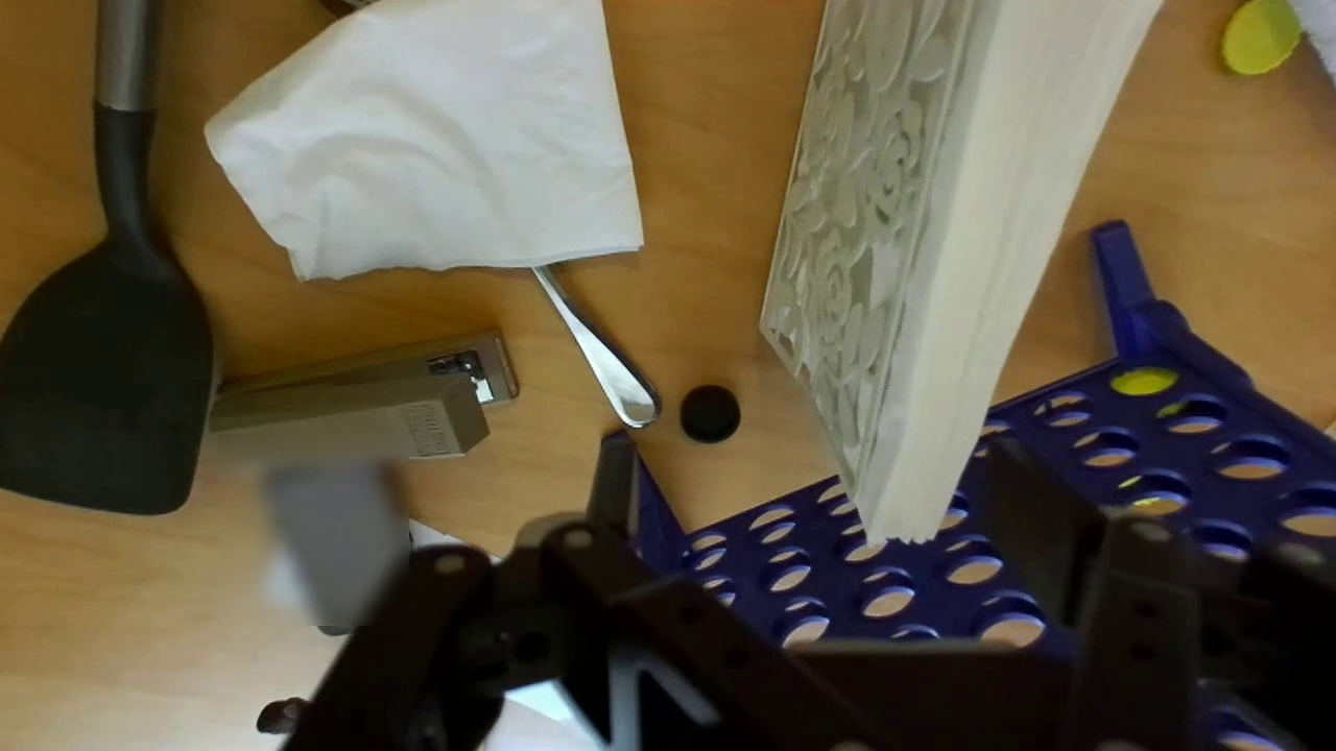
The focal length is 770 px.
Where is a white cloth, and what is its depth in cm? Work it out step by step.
Location: (420, 149)
Endpoints: (211, 148), (621, 123)
Span in the image = √((621 − 211)² + (148 − 123)²) = 411 px
Real span ≈ 15.7 cm
Depth = focal length × real span ÷ span in the image = 770 × 15.7 ÷ 411 = 29.4 cm
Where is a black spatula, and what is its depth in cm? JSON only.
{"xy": [109, 337], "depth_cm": 33.9}
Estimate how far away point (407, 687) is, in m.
0.087
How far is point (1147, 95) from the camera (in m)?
0.339
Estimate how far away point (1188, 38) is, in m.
0.329
